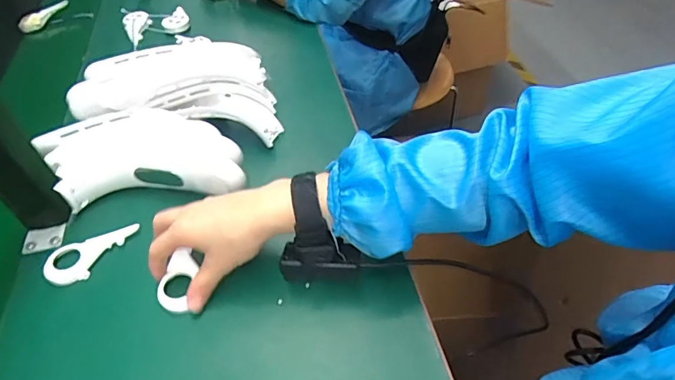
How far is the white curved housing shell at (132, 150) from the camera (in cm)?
52.4
